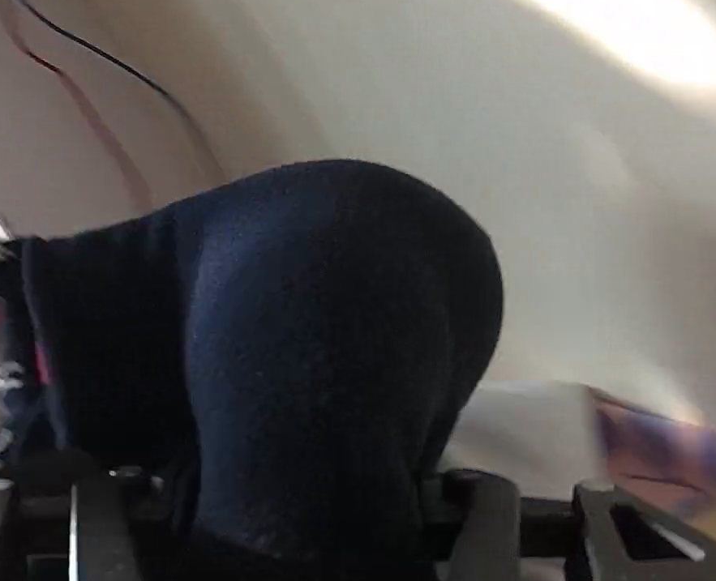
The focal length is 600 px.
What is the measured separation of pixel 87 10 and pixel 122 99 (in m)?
0.07

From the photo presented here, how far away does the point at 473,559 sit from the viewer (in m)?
0.07

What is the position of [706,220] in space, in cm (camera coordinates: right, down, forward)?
(10.2, -2.1, 15.5)

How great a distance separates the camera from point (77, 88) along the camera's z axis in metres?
0.41

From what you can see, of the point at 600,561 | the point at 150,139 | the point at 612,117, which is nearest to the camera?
the point at 600,561

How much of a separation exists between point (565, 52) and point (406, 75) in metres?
0.07

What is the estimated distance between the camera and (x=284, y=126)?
0.28 m

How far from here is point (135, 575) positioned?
0.06m

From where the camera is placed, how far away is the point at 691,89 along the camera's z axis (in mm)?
135

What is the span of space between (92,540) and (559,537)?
67 mm

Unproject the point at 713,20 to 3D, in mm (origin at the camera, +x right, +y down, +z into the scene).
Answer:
(87, -65, 118)

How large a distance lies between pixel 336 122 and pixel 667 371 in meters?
0.17

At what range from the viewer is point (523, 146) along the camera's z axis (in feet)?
0.63

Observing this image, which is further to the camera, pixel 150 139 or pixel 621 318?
pixel 150 139

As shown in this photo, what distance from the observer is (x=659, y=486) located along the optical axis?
21.3cm

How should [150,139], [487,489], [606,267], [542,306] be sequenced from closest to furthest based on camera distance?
1. [487,489]
2. [606,267]
3. [542,306]
4. [150,139]

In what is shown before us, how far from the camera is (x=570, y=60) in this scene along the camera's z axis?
6.18 inches

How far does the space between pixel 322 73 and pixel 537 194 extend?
102 millimetres

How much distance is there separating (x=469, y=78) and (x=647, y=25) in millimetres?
68

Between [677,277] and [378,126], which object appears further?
[378,126]

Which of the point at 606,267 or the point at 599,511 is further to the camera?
the point at 606,267

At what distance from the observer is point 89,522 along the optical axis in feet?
0.23

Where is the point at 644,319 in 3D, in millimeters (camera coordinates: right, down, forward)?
(101, 10, 197)
